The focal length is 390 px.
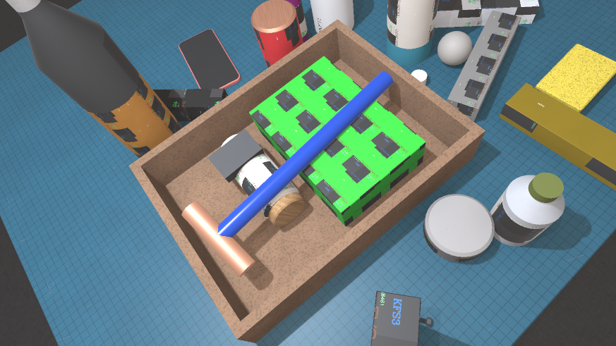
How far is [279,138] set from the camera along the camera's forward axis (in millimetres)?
563

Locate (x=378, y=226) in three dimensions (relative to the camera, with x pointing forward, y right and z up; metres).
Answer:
(0.492, 0.090, -0.068)

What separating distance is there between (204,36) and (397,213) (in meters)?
0.523

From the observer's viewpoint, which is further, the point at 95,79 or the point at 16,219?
the point at 16,219

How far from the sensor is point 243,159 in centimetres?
54.8

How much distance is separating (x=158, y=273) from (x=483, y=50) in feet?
1.971

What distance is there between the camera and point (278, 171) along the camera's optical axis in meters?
0.515

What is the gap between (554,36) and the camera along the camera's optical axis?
25.30 inches

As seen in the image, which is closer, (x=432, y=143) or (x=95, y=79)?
(x=95, y=79)

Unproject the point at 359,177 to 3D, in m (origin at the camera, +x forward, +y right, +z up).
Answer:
(0.513, 0.068, -0.006)

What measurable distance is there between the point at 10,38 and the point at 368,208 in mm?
2505

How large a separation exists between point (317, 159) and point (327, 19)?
286mm

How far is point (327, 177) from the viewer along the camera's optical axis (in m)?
0.522

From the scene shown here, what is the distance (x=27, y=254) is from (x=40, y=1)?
16.00 inches

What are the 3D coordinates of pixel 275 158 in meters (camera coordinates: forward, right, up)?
(0.619, -0.052, 0.024)

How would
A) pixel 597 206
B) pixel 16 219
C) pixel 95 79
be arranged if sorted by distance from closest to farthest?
pixel 95 79, pixel 597 206, pixel 16 219

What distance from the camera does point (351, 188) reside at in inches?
20.03

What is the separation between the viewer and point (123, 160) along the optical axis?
26.33 inches

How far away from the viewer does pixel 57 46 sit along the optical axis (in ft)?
1.408

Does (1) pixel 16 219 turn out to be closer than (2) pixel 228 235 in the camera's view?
No

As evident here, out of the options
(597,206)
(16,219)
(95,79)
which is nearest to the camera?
(95,79)

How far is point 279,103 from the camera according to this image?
589 mm

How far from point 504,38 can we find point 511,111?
133 mm
